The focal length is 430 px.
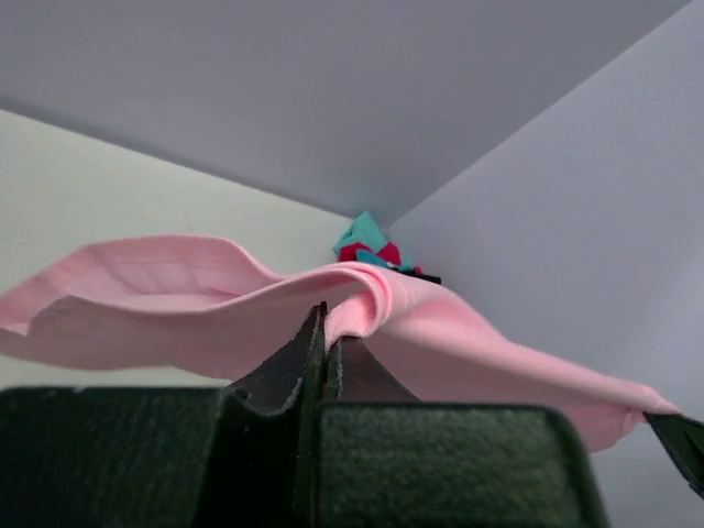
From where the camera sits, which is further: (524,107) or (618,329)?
(524,107)

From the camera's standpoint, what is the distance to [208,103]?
2.464ft

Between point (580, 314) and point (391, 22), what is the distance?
63.2 centimetres

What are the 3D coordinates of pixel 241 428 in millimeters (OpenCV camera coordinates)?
(-11, 16, 42)

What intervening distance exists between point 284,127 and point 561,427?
0.864m

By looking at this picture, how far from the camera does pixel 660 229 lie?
0.749m

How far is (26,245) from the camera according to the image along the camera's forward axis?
60.3cm

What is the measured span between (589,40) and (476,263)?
0.496 meters

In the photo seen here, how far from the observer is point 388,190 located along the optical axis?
43.31 inches

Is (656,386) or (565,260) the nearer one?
(656,386)

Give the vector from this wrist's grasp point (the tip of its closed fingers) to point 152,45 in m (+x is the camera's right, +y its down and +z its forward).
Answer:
(-0.291, -0.349, 0.490)

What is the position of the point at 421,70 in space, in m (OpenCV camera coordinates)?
(0.131, -0.358, 0.782)

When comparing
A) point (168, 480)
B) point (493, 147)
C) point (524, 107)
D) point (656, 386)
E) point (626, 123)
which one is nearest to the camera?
point (168, 480)

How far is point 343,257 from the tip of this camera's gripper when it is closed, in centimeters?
86.4

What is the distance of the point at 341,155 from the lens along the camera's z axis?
94.1 cm

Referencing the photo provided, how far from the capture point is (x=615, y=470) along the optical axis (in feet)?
2.480

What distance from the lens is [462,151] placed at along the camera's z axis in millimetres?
1018

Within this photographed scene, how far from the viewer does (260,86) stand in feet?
2.427

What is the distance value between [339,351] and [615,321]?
0.841 meters

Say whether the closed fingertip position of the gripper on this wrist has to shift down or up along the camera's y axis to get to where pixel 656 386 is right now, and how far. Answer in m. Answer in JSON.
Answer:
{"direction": "down", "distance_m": 0.185}

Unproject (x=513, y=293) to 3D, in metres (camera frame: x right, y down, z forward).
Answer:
(0.357, 0.058, 0.942)

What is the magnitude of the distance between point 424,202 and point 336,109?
44.2 cm

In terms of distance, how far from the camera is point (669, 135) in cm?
76.0

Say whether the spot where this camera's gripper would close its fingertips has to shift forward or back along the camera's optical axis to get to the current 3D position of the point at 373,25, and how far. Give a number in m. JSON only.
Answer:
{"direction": "forward", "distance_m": 0.534}

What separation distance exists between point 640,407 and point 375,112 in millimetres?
660

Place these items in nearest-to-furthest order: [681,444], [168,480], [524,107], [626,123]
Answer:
[168,480]
[681,444]
[626,123]
[524,107]

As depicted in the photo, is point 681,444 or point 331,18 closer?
point 681,444
